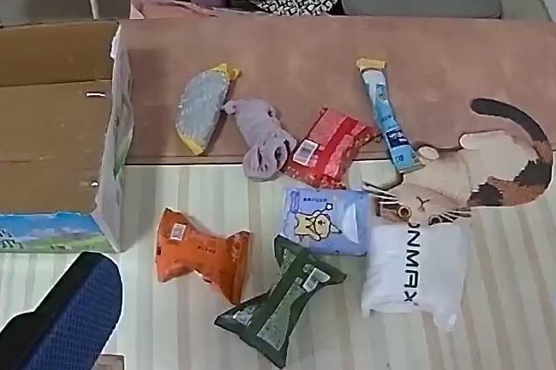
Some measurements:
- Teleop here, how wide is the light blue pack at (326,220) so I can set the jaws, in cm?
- Roughly 9.9 cm.
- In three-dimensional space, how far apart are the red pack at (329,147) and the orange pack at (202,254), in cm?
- I'd say 20.9 cm.
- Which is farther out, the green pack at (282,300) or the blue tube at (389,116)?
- I'd go with the blue tube.
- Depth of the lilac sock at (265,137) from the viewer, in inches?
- It's 25.0 in away.
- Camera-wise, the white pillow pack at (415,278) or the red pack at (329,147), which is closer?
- The white pillow pack is closer.
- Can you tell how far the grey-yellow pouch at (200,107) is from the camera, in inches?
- About 26.3 in from the camera.
